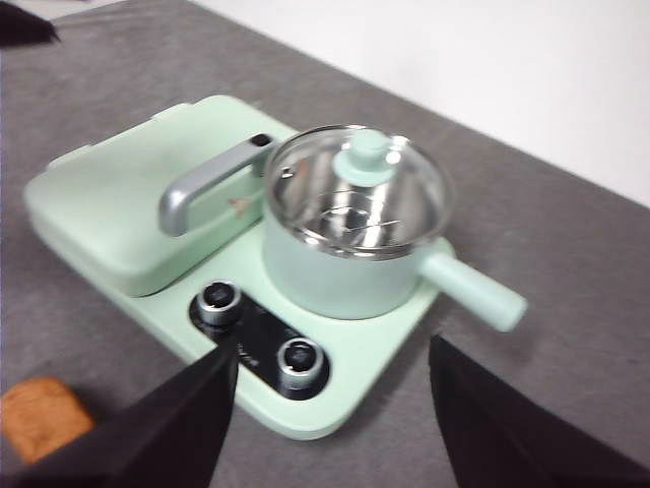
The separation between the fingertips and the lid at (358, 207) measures 321 mm.
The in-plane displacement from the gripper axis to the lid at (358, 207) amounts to 24 mm right and 55 mm down.
